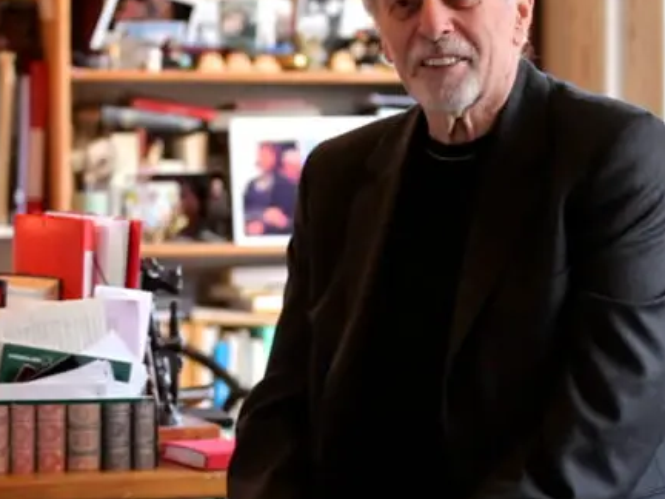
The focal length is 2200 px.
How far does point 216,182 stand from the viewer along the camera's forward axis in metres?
5.72

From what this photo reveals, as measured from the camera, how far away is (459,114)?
8.70ft

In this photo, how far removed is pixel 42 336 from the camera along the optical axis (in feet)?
9.50

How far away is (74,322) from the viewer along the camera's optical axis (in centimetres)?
293

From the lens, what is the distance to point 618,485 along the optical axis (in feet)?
8.13

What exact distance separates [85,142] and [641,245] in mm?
3365

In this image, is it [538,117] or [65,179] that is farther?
[65,179]

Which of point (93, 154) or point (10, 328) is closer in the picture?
point (10, 328)

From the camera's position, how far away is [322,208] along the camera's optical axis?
2.78 meters

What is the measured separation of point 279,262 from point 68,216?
2.75m

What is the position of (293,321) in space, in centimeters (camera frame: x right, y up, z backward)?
(-5, -9, -280)

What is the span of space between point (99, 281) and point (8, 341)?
0.26 metres

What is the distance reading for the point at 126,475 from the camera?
288 cm

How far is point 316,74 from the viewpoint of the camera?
18.6 feet

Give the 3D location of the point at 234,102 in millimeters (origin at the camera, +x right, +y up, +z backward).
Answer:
(-261, 392, -5887)

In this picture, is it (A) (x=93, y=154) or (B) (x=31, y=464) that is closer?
(B) (x=31, y=464)

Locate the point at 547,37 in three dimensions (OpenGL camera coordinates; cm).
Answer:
(56, 55, -582)

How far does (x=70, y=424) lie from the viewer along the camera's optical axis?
2.90 metres

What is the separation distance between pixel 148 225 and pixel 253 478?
298 cm

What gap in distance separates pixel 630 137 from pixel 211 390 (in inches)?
81.5

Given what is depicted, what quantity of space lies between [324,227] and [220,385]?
2876mm
